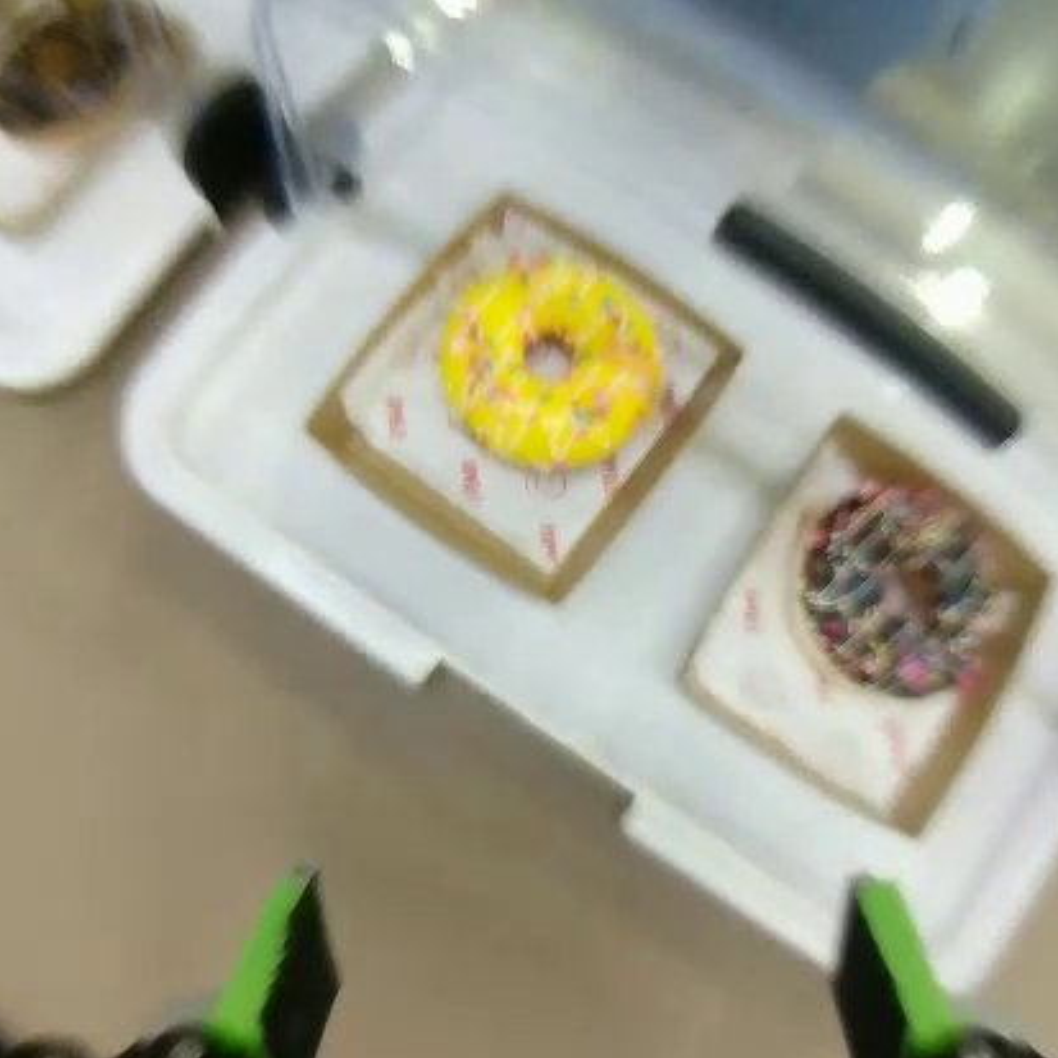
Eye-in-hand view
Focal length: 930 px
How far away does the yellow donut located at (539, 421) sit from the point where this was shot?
36.0 cm
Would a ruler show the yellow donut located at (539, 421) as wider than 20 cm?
No
